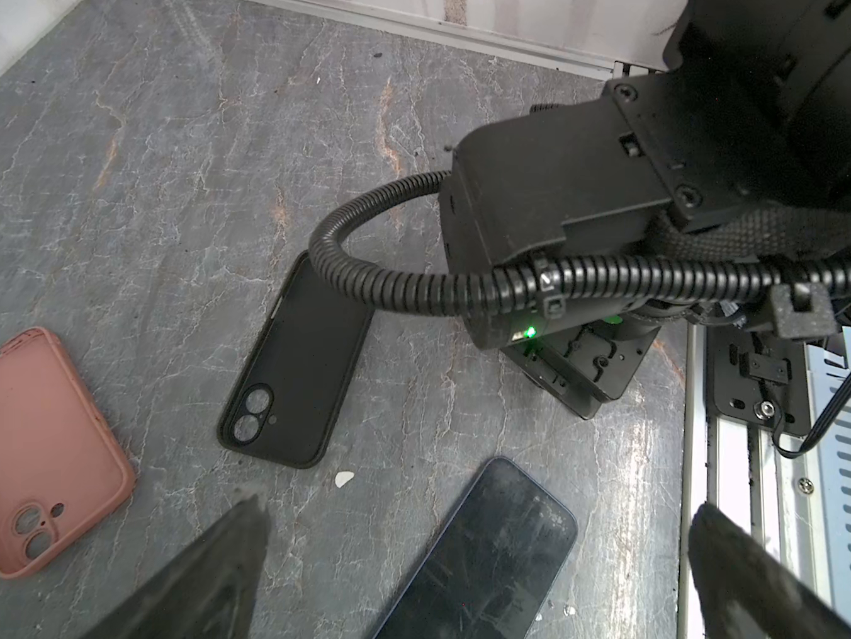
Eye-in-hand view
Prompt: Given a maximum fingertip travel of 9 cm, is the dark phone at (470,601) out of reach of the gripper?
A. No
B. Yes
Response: B.

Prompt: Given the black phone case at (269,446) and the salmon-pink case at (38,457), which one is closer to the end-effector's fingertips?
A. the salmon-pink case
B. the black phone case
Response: B.

